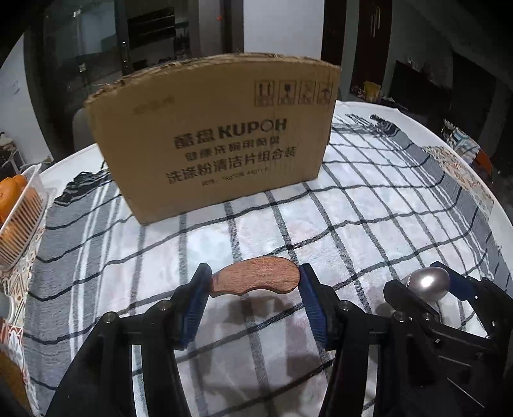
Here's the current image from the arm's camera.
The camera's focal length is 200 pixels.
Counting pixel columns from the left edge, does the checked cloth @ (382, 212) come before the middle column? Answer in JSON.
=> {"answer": "no"}
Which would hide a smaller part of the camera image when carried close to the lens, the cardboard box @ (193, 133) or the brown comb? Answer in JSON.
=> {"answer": "the brown comb"}
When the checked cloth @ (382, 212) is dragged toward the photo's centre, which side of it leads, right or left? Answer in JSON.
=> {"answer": "left"}
